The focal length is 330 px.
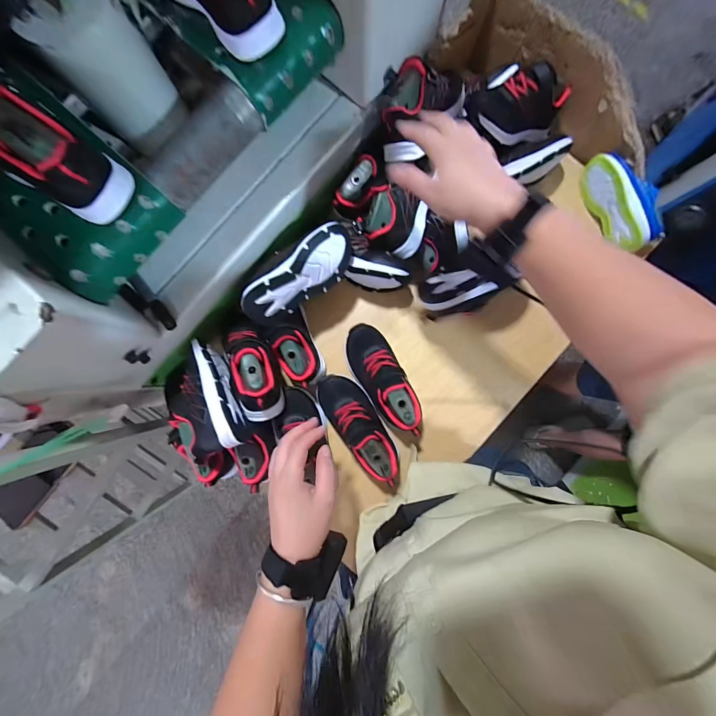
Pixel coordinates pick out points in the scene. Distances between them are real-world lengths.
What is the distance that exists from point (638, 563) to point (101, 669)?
1975 millimetres

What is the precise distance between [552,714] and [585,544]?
7.9 centimetres

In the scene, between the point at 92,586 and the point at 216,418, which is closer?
the point at 216,418

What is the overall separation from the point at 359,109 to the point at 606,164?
1.335ft

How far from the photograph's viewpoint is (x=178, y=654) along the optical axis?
51.67 inches

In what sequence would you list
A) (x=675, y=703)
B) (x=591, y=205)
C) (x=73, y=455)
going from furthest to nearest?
(x=591, y=205), (x=73, y=455), (x=675, y=703)

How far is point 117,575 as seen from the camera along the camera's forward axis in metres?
1.328

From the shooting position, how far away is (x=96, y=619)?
133.7cm

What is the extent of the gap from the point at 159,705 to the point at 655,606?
188.8 cm

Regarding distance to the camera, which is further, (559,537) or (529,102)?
(529,102)

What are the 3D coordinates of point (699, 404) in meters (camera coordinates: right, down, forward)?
(0.207, 0.028, 0.202)

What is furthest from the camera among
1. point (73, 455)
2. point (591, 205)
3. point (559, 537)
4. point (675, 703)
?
point (591, 205)

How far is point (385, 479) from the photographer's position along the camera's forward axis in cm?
50.6

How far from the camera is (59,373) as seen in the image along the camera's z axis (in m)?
0.359

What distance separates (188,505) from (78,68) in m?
1.390

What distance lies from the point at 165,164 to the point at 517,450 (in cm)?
145.4

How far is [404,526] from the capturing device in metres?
0.402

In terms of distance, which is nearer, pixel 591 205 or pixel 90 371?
pixel 90 371

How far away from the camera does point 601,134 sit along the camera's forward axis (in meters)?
0.554

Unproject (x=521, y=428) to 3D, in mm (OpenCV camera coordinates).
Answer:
(663, 285, 1355)

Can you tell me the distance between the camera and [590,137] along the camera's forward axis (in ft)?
1.859

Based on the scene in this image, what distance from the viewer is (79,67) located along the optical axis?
33.5cm

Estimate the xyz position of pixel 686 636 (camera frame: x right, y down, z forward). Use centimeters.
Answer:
(14.1, 12.0, 14.3)
